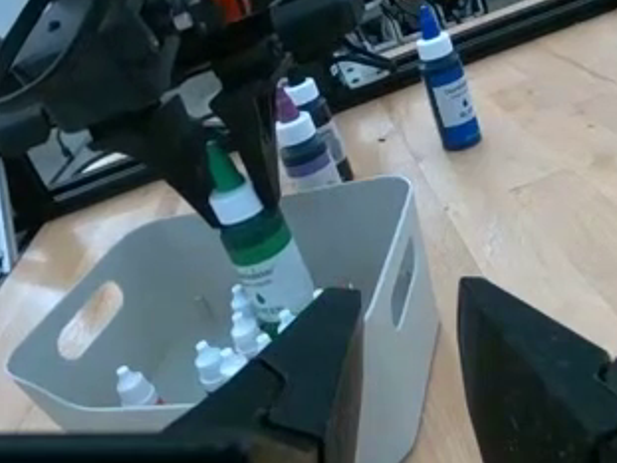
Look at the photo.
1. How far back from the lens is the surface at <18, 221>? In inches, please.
roughly 30 in
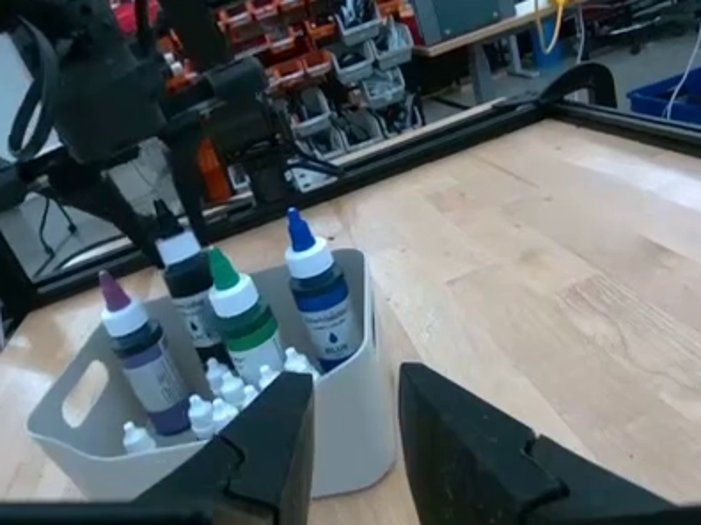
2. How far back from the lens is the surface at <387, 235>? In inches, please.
roughly 23 in
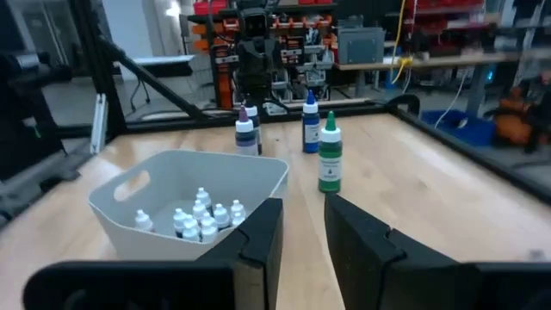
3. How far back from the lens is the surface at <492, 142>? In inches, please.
roughly 91 in
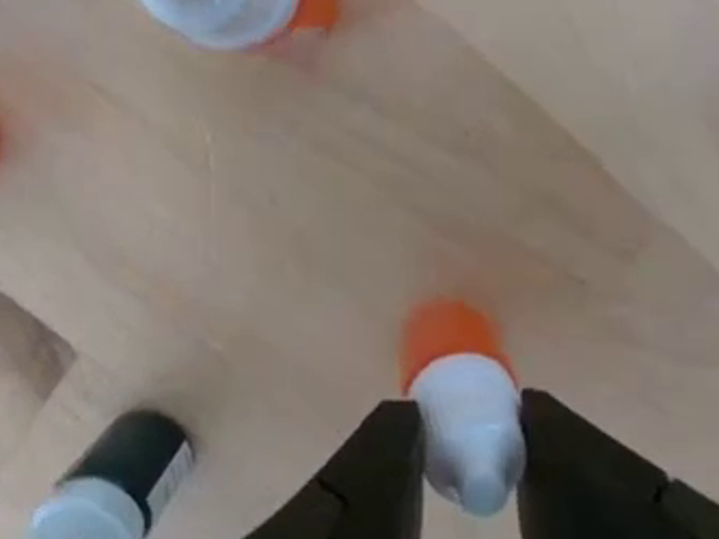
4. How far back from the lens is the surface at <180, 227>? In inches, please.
roughly 5 in
